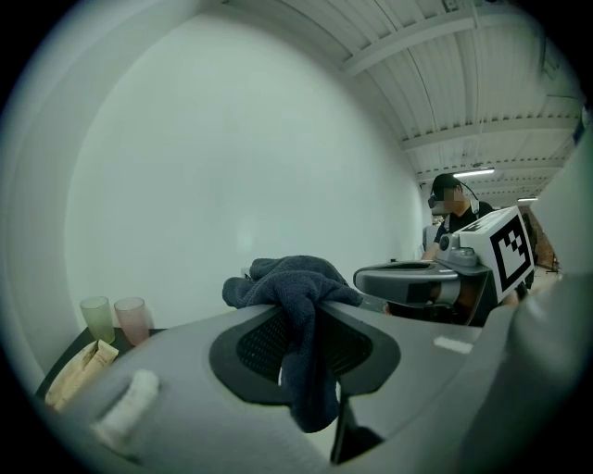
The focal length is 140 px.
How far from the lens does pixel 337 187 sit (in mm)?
686

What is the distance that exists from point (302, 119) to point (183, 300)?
829 millimetres

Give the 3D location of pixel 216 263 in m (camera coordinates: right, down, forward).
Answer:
(-0.224, 0.079, 0.349)

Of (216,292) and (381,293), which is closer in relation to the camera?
(381,293)

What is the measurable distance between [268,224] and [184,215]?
24.6 centimetres

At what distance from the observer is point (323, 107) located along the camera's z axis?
660mm

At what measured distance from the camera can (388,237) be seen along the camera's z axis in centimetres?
119.2

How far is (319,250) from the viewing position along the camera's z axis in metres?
0.59

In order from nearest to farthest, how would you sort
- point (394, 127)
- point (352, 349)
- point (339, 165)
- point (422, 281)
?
point (352, 349) → point (422, 281) → point (339, 165) → point (394, 127)

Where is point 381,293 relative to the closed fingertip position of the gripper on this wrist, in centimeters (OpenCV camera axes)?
(7.1, 0.3, 0.6)

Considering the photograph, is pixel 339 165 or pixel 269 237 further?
pixel 339 165

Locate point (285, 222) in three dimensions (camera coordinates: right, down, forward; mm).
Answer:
(-43, -43, 493)

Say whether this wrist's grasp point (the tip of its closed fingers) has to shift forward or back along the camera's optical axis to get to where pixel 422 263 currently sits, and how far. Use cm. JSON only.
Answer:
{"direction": "forward", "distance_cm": 3.1}

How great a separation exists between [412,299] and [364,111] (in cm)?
174.4

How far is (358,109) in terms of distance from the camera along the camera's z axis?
97.9cm

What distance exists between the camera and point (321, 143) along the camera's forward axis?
626 millimetres

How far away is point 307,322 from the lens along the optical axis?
0.09 metres

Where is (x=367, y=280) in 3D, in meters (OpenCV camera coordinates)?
(0.068, 0.046, 0.126)

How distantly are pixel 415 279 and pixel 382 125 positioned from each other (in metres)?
2.22

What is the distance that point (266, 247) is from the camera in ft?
1.46

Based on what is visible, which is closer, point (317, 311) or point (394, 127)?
point (317, 311)

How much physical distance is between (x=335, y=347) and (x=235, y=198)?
16.41 inches

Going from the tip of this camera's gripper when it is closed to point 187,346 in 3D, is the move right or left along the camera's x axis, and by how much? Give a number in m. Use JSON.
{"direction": "left", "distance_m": 0.056}

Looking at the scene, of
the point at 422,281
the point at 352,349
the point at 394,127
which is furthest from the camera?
the point at 394,127

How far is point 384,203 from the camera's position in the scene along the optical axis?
1.16m

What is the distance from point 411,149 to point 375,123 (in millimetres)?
1425

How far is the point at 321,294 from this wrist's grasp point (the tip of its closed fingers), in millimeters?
15
